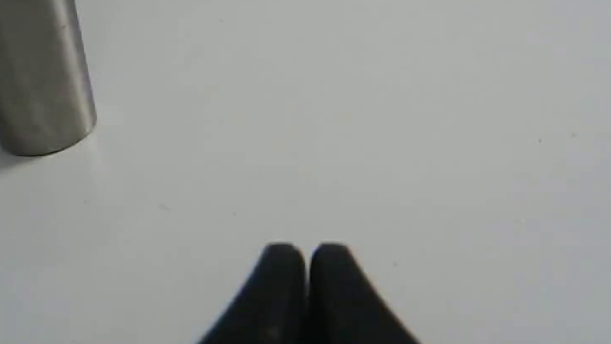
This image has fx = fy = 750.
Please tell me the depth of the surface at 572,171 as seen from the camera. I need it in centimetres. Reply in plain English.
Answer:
That's 43.0cm.
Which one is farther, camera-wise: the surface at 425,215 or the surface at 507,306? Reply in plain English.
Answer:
The surface at 425,215 is the farther one.
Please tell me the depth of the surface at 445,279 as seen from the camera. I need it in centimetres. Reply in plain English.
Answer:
Maybe 36.7cm.
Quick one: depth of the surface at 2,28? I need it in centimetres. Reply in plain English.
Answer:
Estimated at 40.9cm.
